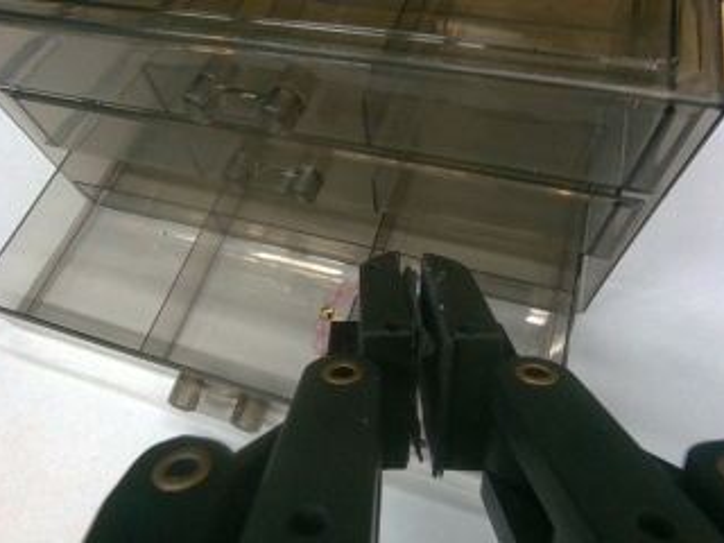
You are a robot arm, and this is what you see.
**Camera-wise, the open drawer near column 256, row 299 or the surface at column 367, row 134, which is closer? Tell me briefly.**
the surface at column 367, row 134

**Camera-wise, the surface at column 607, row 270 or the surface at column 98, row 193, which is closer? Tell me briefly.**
the surface at column 607, row 270

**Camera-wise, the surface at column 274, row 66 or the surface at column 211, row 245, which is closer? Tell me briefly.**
the surface at column 274, row 66

